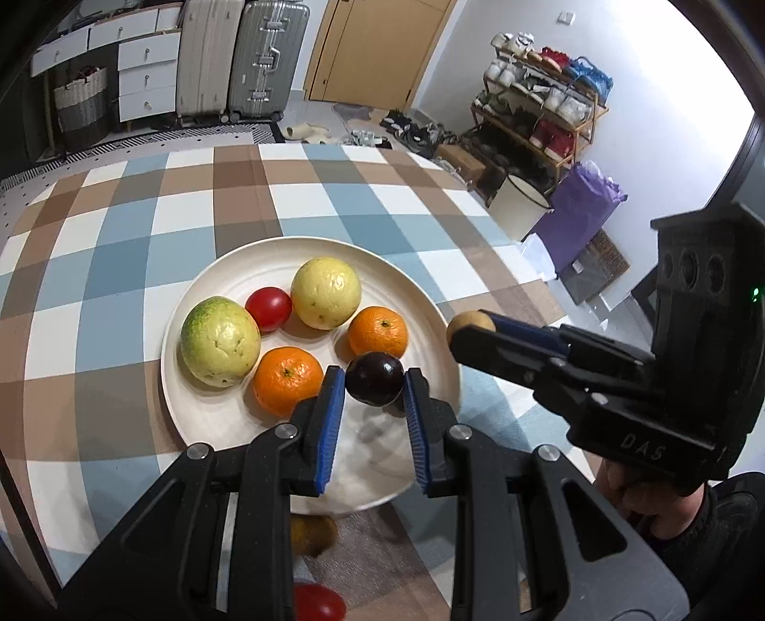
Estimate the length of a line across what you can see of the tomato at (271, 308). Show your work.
Actual size ≈ 2.9 cm
Endpoints: (259, 289), (282, 326)
Size in the image = √((282 − 259)² + (326 − 289)²) = 44 px
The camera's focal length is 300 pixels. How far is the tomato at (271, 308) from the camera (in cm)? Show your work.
Depth = focal length × actual size ÷ size in the image = 300 × 2.9 ÷ 44 = 19.8 cm
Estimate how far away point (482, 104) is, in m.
1.314
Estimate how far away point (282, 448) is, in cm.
7.1
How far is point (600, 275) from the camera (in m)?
1.133
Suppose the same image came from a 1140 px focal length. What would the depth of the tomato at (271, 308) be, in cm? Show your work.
Depth = focal length × actual size ÷ size in the image = 1140 × 2.9 ÷ 44 = 75.1 cm
